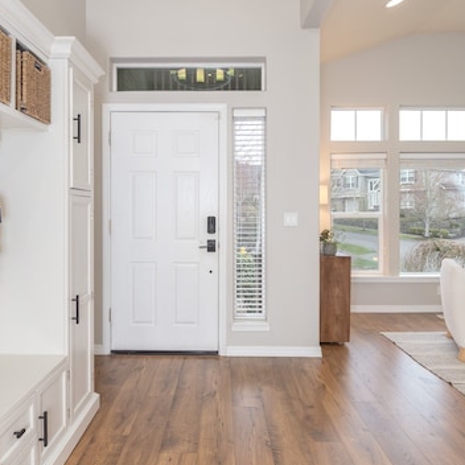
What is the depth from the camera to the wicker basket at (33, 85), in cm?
215.2
